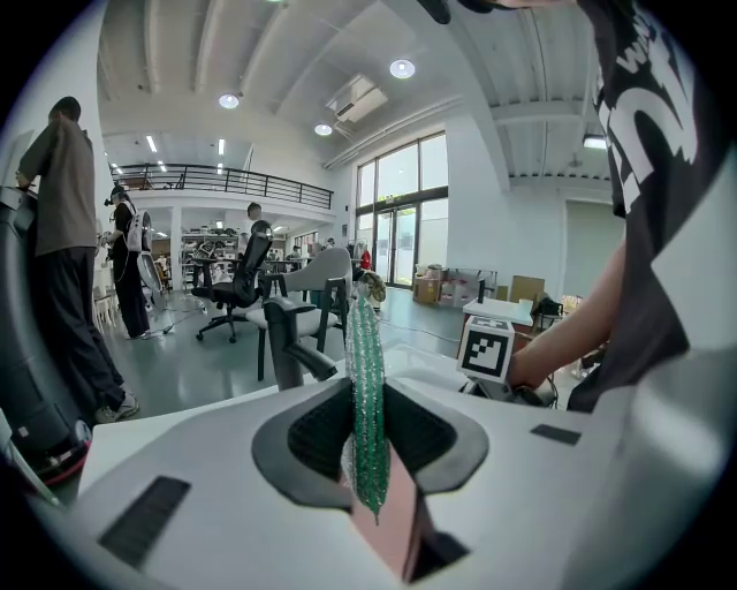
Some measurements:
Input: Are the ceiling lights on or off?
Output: They are on
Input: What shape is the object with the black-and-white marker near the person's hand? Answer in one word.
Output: Cube
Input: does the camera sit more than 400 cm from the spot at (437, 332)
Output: No
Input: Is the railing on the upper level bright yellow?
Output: No, the railing on the upper level is black.
